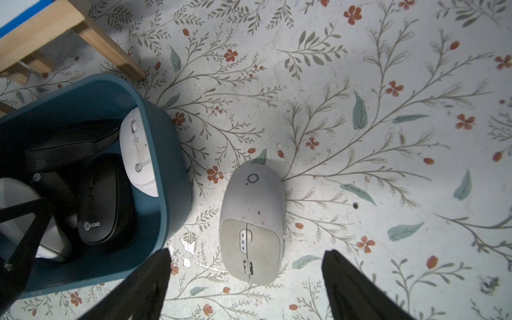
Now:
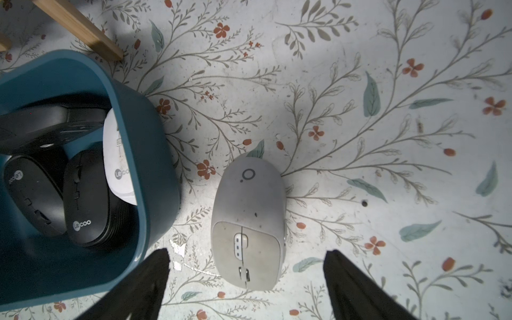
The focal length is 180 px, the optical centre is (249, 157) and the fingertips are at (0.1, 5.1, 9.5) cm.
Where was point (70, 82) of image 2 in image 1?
[102, 98]
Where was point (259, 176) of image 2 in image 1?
[262, 180]
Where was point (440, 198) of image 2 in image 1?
[422, 201]
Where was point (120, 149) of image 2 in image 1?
[137, 147]
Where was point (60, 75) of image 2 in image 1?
[96, 93]
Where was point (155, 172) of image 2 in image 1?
[172, 175]
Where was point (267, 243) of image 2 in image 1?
[269, 238]
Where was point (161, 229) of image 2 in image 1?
[175, 226]
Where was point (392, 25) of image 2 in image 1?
[375, 53]
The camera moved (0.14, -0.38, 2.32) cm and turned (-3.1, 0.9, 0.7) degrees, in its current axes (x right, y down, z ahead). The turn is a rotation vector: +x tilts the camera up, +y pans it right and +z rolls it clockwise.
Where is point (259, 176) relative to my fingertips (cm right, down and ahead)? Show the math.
In image 1: (262, 180)
Lens distortion: small
With the camera's turn undone = (262, 180) rotated by (3.1, -0.9, -0.7) degrees = (259, 170)
Disparity in y = 170 − 176 = -6 px, too small to triangulate
Estimated depth ≈ 14.7 cm
Right of the camera = (x − centre x) × depth / focal length = (259 − 249) × 14.7 / 180 = 0.8 cm
Down from the camera = (y − centre y) × depth / focal length = (176 − 157) × 14.7 / 180 = 1.6 cm
Offset = (right, down, depth) − fingertips = (0.8, 1.6, 14.7) − (0.1, 5.1, 9.5) = (0.7, -3.5, 5.2) cm
Between the fingers? no
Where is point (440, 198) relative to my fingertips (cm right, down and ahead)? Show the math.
In image 1: (422, 201)
Lens distortion: small
With the camera's turn undone = (422, 201) rotated by (3.1, -0.9, -0.7) degrees = (415, 188)
Disparity in x = 415 − 440 = -25 px
Pixels from centre = 415 − 249 = 166 px
Depth = (focal length × move right − pixels from centre × move ahead) / disparity = (180 × 0.14 − 166 × 2.32) / (-25) = (25.2 − 385.12) / (-25) = -359.92 / (-25) = 14.4 cm
Right of the camera ≈ 15.5 cm
Down from the camera ≈ 3.1 cm
Offset = (right, down, depth) − fingertips = (15.5, 3.1, 14.4) − (0.1, 5.1, 9.5) = (15.4, -2.0, 4.9) cm
Between the fingers? no
